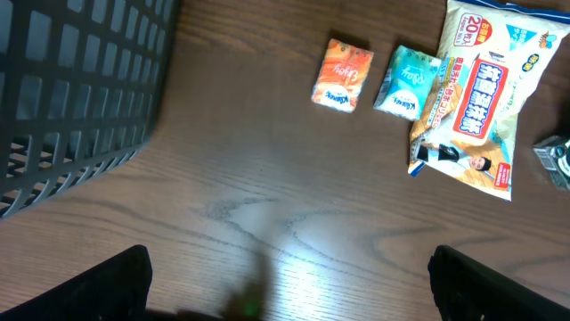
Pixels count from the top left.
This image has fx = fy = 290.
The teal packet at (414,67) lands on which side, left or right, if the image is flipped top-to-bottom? Right.
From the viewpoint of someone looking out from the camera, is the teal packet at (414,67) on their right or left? Right.
